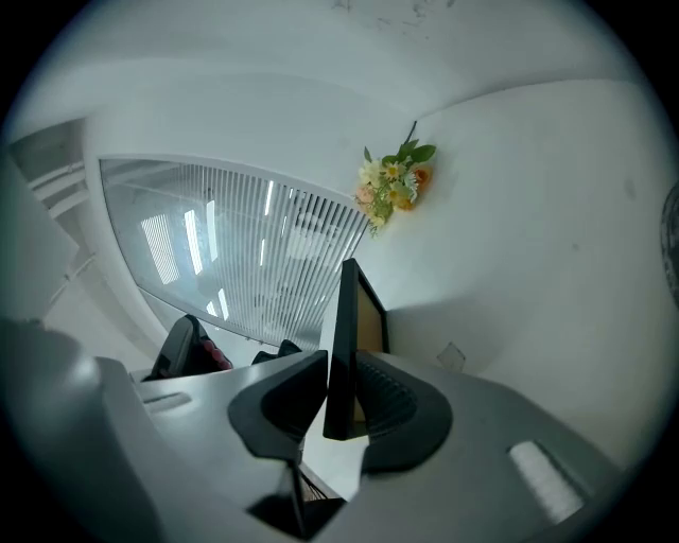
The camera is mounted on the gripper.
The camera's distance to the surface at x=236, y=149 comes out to 39 cm.
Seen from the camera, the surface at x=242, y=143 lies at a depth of 38 cm.
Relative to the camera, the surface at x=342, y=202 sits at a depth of 49 cm.
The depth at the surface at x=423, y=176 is 20 cm.
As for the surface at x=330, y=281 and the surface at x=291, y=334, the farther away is the surface at x=291, y=334.
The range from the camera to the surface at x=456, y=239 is 14 cm.
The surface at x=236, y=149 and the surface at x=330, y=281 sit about 62 cm from each other.
